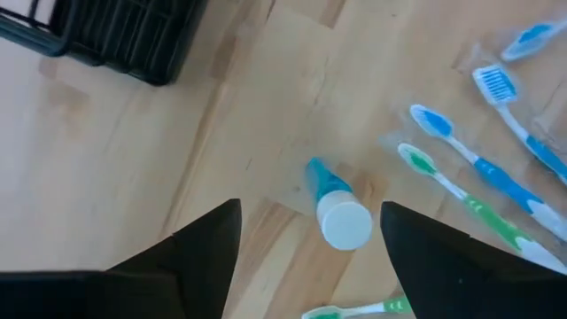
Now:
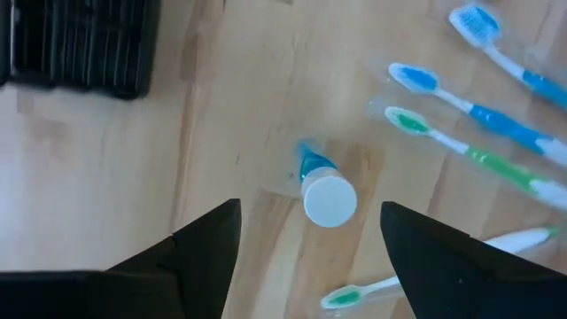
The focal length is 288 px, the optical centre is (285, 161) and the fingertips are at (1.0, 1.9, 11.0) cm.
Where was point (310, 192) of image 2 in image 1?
[331, 214]
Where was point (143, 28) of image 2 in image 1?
[187, 19]
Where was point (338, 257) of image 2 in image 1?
[324, 276]
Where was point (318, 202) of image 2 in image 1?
[337, 225]
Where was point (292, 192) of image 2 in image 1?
[296, 206]
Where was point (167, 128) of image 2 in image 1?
[186, 119]
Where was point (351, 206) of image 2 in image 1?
[366, 233]
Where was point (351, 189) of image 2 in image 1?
[369, 217]
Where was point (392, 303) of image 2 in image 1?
out of view
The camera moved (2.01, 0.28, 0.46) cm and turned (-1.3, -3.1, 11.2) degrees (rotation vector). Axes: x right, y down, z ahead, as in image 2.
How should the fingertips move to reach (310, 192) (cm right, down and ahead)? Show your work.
Same point in image 1: (331, 214)
Lens distortion: small
Corrected for the turn = (331, 214) rotated by (1.3, 3.1, -11.2) degrees = (356, 196)
Shift in x = 356 - 310 = 46 px
Pixels from centre = 356 - 285 = 71 px
Depth = (focal length · move right - pixels from centre · move ahead) / shift = (288 · 2.01 - 71 · 0.46) / 46 = (578.88 - 32.66) / 46 = 546.22 / 46 = 11.9 cm
Right of the camera = (x - centre x) · depth / focal length = (310 - 285) · 11.9 / 288 = 1.0 cm
Down from the camera = (y - centre y) · depth / focal length = (192 - 161) · 11.9 / 288 = 1.3 cm
From the fingertips = (right, down, depth) - fingertips = (1.0, 1.3, 11.9) - (1.0, 1.9, 11.0) = (0.0, -0.6, 0.9) cm
Would closing now pinch that exact spot? maybe
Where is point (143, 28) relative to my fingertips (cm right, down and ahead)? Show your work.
Same point in image 1: (187, 19)
Lens distortion: small
Corrected for the turn = (187, 19) rotated by (1.3, 3.1, -11.2) degrees = (177, 34)
Shift in x = 177 - 143 = 34 px
Pixels from centre = 177 - 285 = -108 px
Depth = (focal length · move right - pixels from centre · move ahead) / shift = (288 · 2.01 - (-108) · 0.46) / 34 = (578.88 - (-49.68)) / 34 = 628.56 / 34 = 18.5 cm
Right of the camera ≈ -9.3 cm
Down from the camera ≈ -8.7 cm
From the fingertips = (right, down, depth) - fingertips = (-9.3, -8.7, 18.5) - (1.0, 1.9, 11.0) = (-10.3, -10.6, 7.5) cm
Would closing now pinch that exact spot? no
